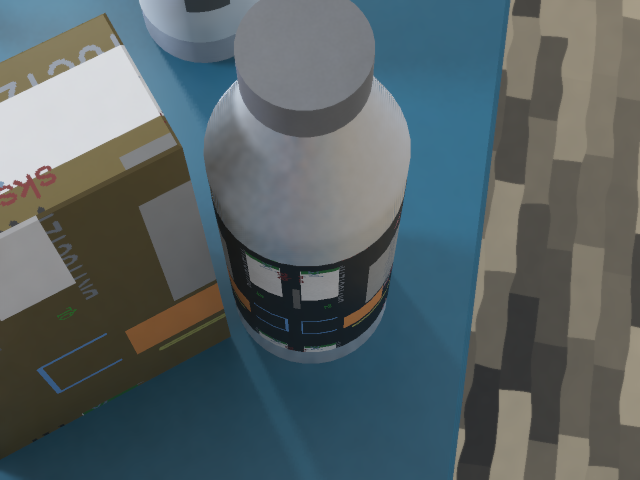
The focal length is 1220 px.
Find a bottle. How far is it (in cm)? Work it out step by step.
Location: (307, 178)
Edge pixels: (208, 182), (406, 182)
Apparent span = 406 − 208 = 198 px
Real span ≈ 4.9 cm
Depth = focal length × real span / apparent span = 1220 × 4.9 / 198 = 30.2 cm
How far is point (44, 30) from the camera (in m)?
0.449
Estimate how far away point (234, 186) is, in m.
0.292
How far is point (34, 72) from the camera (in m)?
0.271
